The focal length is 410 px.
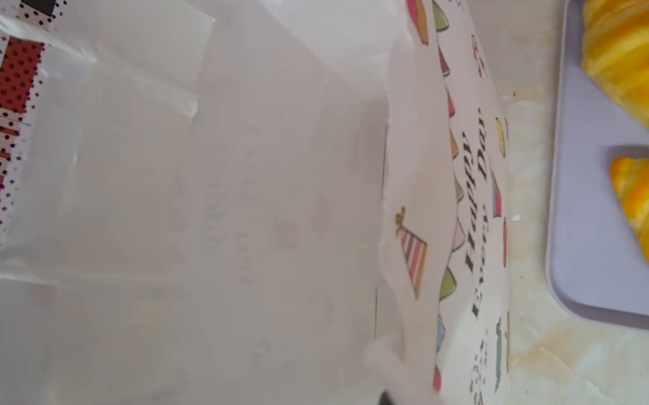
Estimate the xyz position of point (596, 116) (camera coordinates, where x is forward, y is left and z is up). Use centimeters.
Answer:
(29.6, -21.9, 6.4)

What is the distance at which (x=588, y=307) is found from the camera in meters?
0.283

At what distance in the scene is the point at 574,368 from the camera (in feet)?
0.929

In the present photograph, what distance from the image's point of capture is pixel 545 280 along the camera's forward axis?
0.300 metres

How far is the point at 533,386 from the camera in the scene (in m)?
0.296

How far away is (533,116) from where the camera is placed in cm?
32.3

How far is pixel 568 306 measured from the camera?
0.939 ft

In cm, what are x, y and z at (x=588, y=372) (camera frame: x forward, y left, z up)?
(27.8, -19.3, -11.6)

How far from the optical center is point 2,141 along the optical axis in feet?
1.234

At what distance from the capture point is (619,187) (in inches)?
10.51

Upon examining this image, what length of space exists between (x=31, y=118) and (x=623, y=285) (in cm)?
48.2

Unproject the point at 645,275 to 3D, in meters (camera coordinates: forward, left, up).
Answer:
(0.266, -0.233, -0.050)

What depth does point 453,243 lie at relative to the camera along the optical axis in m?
0.140
